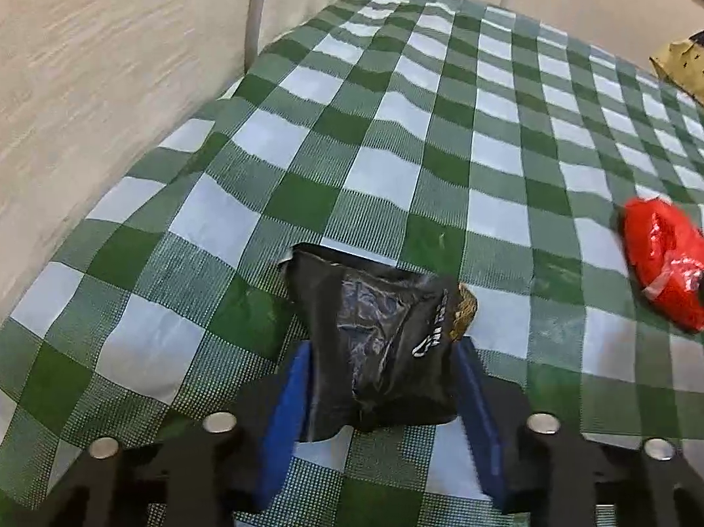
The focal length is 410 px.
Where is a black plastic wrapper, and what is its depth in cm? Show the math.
Position in the image: (377, 322)
Opposite edges: (369, 259), (387, 425)
Span in the image = sqrt((387 - 369)^2 + (425 - 259)^2) = 167 px
Real span ≈ 5.6 cm
Distance = focal length * real span / span in the image = 410 * 5.6 / 167 = 13.7 cm
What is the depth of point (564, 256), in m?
0.183
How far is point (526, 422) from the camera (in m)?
0.077
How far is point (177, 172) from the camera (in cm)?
16.3
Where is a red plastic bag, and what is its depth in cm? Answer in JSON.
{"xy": [669, 254], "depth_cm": 16.8}
